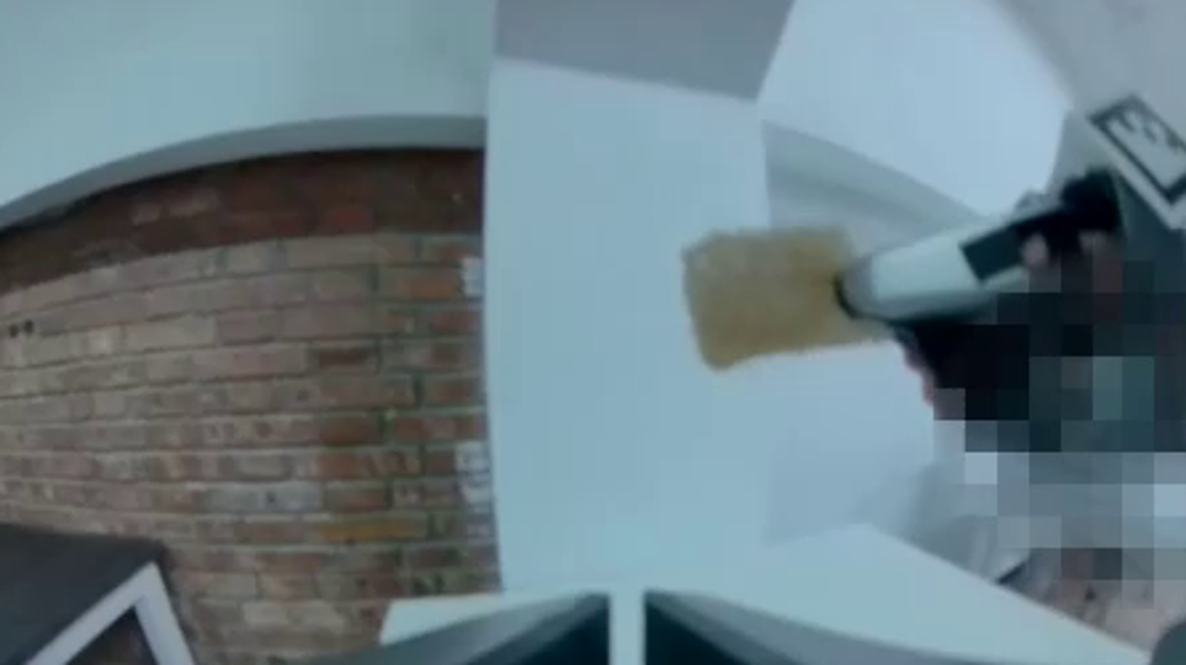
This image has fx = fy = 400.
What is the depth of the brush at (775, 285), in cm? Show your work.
True size ~ 5.5 cm
Opposite edges: (764, 230), (789, 353)
Apparent size = sqrt((789 - 764)**2 + (353 - 230)**2) = 126 px
Depth = focal length * true size / apparent size = 400 * 5.5 / 126 = 17.5 cm
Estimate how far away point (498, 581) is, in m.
0.688
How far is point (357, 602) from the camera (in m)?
0.612
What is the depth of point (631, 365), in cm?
52.2
